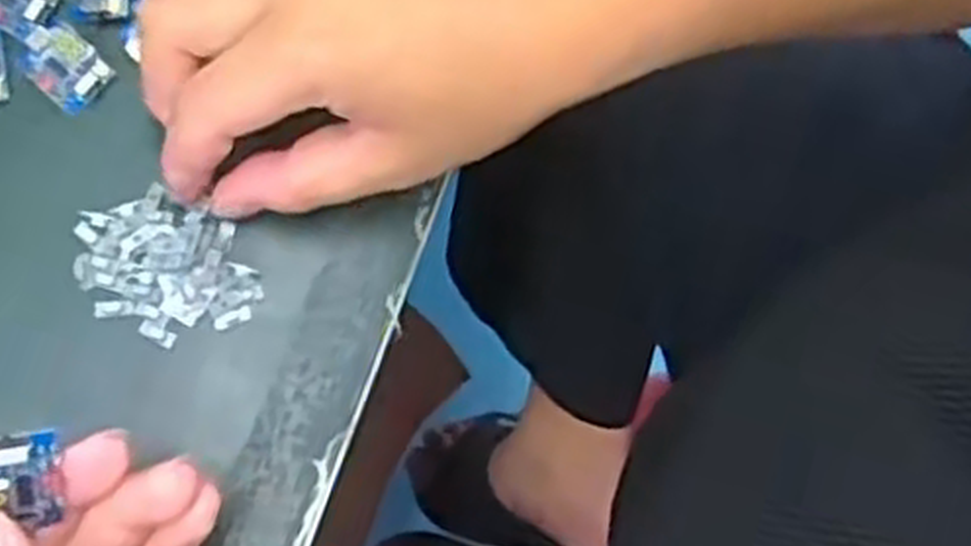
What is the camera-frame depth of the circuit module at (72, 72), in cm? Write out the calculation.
Opposite edges: (27, 30), (97, 99)
Actual size parallel to the image plane: about 3.3 cm
Size in pixels = sqrt((97 - 27)^2 + (99 - 30)^2) = 98 px
Focal length: about 1180 px
Depth = focal length * actual size / size in pixels = 1180 * 3.3 / 98 = 39.7 cm
